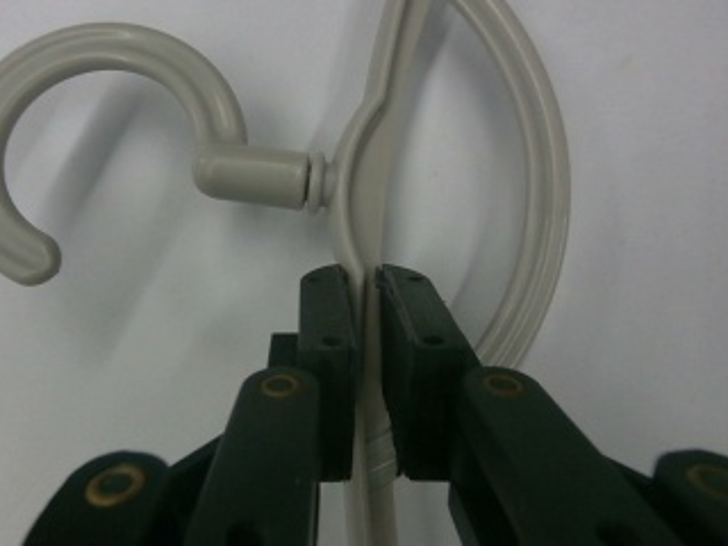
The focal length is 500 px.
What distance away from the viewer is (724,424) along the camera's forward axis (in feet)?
0.391

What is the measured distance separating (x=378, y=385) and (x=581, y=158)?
3.09 inches

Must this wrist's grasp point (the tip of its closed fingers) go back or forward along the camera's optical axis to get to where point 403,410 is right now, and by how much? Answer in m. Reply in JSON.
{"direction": "back", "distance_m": 0.037}

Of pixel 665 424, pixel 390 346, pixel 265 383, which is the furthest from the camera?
pixel 665 424

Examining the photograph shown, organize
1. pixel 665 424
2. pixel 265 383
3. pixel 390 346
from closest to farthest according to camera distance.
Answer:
1. pixel 265 383
2. pixel 390 346
3. pixel 665 424

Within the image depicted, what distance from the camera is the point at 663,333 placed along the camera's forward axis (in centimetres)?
12.2

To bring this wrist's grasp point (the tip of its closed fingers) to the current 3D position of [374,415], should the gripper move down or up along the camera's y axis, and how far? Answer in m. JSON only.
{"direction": "down", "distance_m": 0.019}

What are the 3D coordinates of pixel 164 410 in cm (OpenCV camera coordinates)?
(-5.2, 3.6, 12.4)

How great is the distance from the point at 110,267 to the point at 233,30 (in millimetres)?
73

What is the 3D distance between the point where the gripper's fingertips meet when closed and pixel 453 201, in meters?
0.036

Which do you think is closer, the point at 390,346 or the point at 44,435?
the point at 390,346

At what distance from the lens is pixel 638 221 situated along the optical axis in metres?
0.124

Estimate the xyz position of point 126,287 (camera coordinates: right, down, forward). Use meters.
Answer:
(-0.064, 0.004, 0.127)

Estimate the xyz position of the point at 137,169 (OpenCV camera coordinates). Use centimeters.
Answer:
(-6.2, -2.8, 13.0)

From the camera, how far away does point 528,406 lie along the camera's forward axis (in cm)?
6.5

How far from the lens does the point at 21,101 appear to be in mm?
96

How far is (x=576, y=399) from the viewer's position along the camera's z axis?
0.121 metres

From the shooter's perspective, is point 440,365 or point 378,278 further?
point 378,278

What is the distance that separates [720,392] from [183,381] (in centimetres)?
12.8

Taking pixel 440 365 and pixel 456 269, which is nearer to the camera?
pixel 440 365

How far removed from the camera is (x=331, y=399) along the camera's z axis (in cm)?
7.2

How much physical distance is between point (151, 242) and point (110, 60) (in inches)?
1.87

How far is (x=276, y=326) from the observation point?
0.125 m

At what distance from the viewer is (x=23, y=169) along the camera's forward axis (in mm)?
132

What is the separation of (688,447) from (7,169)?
0.622 ft

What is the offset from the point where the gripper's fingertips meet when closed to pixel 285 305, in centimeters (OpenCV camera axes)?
(-2.0, 0.1, 1.1)

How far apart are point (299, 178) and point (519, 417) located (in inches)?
2.19
